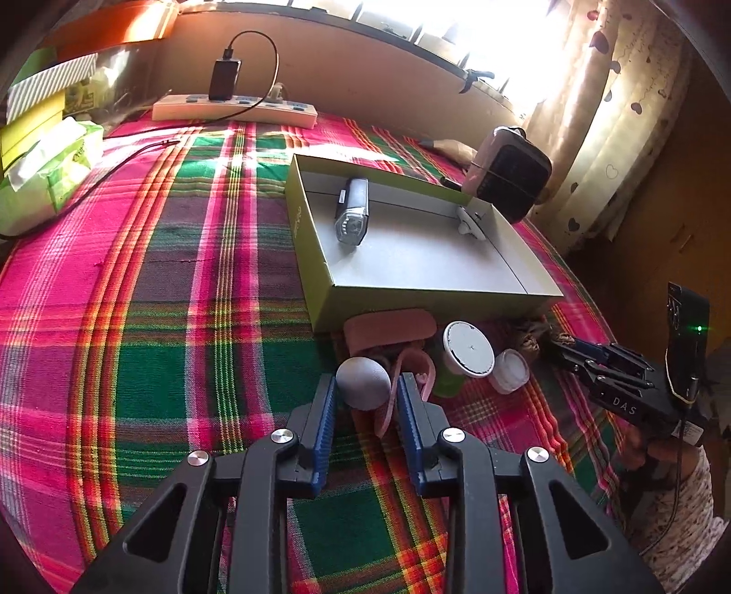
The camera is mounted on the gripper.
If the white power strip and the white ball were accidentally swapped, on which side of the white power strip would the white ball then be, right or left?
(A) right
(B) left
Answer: (B)
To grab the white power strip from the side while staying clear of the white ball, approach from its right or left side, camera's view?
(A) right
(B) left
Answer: (B)
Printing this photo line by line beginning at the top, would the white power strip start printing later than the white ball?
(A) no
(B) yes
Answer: (A)
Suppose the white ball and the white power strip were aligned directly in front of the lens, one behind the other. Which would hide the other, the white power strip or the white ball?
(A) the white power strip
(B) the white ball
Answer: (B)
